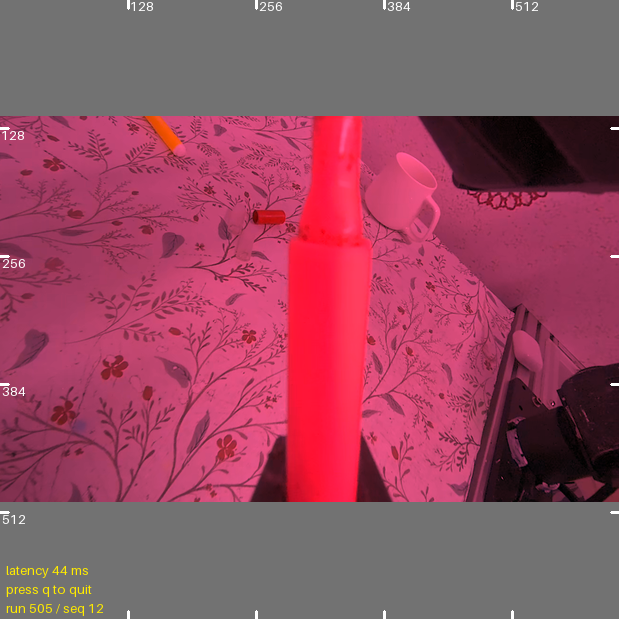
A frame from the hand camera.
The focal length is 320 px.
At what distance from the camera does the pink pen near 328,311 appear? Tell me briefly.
2.2 inches from the camera.

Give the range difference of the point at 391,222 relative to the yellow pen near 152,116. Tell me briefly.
Roughly 5.2 inches farther from the camera.

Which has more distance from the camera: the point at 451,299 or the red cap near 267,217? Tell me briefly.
The point at 451,299 is further.

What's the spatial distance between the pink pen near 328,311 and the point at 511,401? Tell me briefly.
It's about 17.8 inches.

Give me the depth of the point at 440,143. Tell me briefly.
Roughly 3.2 inches from the viewpoint.

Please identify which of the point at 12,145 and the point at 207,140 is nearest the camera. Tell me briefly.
The point at 12,145 is closer.

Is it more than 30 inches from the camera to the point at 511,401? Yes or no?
No.

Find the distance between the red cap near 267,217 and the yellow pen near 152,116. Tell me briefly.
My estimate is 7.2 inches.

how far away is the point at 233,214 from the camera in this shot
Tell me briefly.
Roughly 14.2 inches.

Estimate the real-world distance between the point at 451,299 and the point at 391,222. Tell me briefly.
Around 5.9 inches.

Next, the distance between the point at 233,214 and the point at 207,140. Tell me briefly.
roughly 5.4 inches

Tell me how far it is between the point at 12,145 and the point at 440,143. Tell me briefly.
Around 15.0 inches, point to point.

